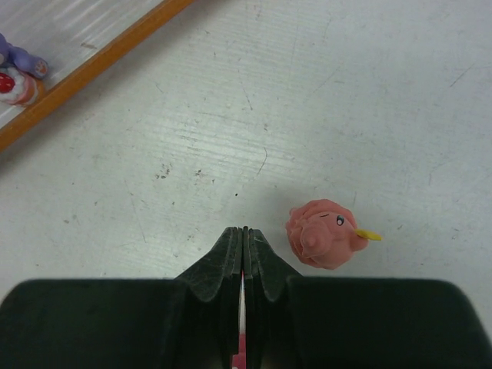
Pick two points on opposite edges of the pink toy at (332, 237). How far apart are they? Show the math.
True size ~ 4.0 cm
Endpoints: (309, 201), (348, 261)
Apparent size = sqrt((348 - 309)**2 + (261 - 201)**2) = 72 px
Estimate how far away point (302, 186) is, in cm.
21.3
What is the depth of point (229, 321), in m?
0.074
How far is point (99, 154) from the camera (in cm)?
22.4
